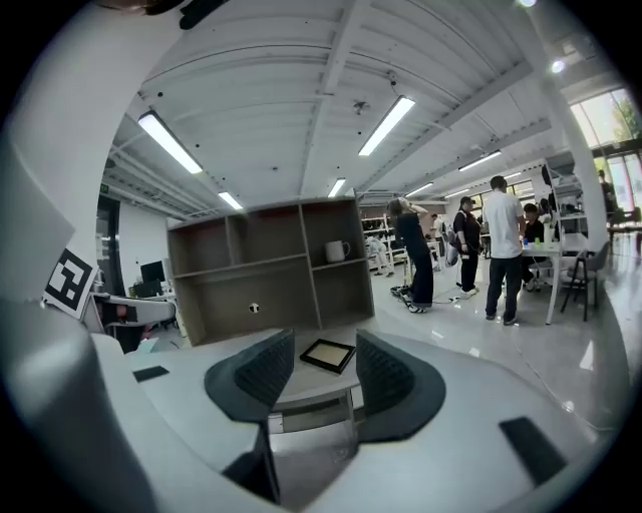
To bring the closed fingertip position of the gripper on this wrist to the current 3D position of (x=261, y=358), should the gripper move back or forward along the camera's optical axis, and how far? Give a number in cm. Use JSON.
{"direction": "back", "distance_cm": 4.0}

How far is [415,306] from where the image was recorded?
6.074ft

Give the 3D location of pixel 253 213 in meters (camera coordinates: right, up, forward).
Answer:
(-0.301, 0.180, 0.608)

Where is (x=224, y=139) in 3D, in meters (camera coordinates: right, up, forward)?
(-1.498, 1.760, 1.713)

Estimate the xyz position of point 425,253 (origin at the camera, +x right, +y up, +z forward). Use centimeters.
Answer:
(129.1, 1.9, 168.6)

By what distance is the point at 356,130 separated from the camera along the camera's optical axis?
2088 mm

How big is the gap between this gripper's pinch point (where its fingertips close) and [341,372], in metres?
0.378

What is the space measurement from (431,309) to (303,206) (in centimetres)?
220.7

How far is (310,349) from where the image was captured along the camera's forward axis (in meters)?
0.481

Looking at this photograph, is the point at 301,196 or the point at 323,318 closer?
the point at 323,318

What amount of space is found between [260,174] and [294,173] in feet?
2.555

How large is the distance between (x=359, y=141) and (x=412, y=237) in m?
2.076

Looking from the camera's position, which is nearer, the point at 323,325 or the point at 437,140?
the point at 323,325

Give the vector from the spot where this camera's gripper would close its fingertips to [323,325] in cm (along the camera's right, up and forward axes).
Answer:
(0.9, -27.2, 55.9)

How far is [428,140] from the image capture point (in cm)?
210.8

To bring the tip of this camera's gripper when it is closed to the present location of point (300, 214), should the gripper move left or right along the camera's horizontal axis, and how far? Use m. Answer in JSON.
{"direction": "left", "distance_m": 0.086}

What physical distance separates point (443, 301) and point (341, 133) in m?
3.149

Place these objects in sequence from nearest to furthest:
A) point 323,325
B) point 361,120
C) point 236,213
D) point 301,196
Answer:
point 236,213
point 323,325
point 361,120
point 301,196

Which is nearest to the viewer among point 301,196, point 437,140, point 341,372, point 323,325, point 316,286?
point 341,372

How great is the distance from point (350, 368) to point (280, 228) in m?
0.641

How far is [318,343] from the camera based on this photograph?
511 millimetres

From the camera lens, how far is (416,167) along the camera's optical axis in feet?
11.083

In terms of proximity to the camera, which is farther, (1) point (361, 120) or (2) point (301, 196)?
(2) point (301, 196)

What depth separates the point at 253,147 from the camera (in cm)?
210.3

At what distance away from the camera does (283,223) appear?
0.721m

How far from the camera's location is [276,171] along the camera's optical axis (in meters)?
3.013

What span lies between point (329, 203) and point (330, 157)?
2.824 metres
